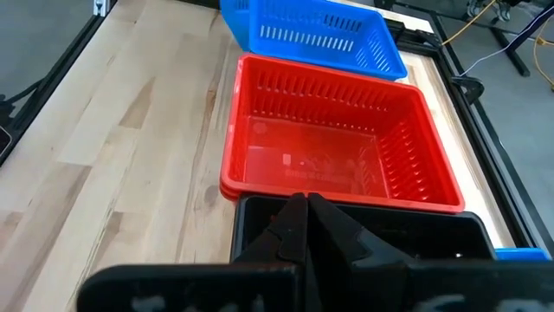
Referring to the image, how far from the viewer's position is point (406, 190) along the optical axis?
0.750ft

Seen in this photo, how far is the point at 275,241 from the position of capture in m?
0.07

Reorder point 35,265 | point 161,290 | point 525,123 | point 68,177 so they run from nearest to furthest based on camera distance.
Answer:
1. point 161,290
2. point 35,265
3. point 68,177
4. point 525,123

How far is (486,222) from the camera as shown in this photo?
45.5 cm

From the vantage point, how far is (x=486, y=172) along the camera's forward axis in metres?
0.52

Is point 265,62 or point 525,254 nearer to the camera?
point 265,62

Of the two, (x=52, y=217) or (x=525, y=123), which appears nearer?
(x=52, y=217)

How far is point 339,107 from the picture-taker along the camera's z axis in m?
0.25

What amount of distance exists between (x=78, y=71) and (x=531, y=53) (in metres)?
4.11

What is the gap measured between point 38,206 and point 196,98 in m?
0.25

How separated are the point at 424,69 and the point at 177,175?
0.61m

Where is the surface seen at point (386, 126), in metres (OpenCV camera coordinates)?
(0.097, -0.027, 0.262)

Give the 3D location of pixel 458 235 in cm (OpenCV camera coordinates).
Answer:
(12.0, 5.4, 18.9)

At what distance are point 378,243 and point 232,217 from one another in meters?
0.32

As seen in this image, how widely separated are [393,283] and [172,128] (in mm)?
423

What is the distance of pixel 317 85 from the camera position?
9.14 inches

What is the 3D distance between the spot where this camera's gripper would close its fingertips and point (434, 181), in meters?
0.14

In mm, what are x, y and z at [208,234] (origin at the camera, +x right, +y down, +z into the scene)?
(-91, 97, 347)

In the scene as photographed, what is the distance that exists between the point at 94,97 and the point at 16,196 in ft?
0.55

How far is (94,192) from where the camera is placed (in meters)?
0.34

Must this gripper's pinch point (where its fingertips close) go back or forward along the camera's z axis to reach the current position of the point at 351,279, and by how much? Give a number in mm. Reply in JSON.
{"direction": "back", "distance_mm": 51}

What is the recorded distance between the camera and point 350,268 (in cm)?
5.8

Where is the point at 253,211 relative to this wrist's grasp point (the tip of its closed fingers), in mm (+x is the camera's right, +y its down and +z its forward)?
(-27, 13, 49)

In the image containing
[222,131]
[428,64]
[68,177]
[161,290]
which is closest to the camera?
[161,290]

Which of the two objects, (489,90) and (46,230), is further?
(489,90)

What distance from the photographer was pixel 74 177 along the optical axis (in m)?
0.35

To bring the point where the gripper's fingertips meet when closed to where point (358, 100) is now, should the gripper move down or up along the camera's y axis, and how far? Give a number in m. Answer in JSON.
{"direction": "up", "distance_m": 0.067}
